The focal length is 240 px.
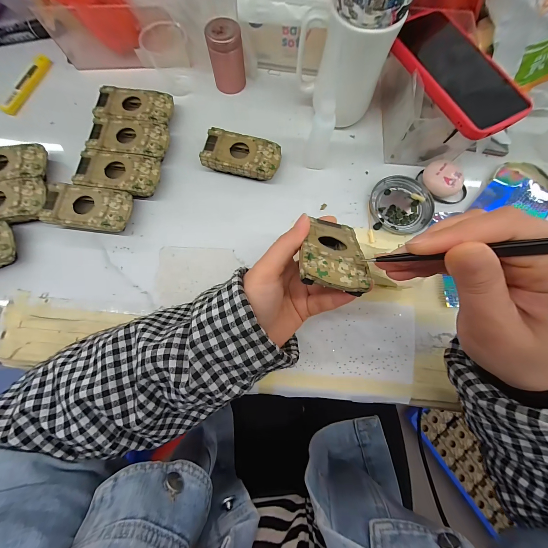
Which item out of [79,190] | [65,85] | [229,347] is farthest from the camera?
[65,85]

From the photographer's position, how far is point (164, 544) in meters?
0.16

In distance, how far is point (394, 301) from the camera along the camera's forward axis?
0.28 meters

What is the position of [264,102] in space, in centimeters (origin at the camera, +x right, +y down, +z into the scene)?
(-1.5, -25.3, 35.0)

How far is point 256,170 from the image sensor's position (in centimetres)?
29.4

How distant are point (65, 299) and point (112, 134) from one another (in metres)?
0.21

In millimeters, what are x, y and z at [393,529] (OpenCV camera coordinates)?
(102, 219, 204)

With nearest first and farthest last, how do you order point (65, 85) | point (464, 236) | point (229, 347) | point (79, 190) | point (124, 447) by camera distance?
point (464, 236)
point (229, 347)
point (124, 447)
point (79, 190)
point (65, 85)

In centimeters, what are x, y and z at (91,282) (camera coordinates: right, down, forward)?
(-21.5, 1.0, 28.0)

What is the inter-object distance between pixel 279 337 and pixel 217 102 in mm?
342

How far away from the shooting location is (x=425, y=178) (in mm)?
307

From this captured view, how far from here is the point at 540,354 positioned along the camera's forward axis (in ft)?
0.41

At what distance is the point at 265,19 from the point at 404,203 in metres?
0.30

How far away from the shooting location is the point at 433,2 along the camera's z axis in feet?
0.95

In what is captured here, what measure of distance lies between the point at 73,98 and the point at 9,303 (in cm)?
29.7

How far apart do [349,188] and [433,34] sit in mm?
281

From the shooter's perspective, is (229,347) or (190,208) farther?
(190,208)

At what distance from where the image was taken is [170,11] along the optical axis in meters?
0.28

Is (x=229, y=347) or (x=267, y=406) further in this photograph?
(x=267, y=406)

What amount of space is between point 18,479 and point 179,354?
5.62 inches

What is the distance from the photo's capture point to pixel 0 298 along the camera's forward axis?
0.892 feet

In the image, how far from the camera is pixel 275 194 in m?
0.31

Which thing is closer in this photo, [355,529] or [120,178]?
[355,529]
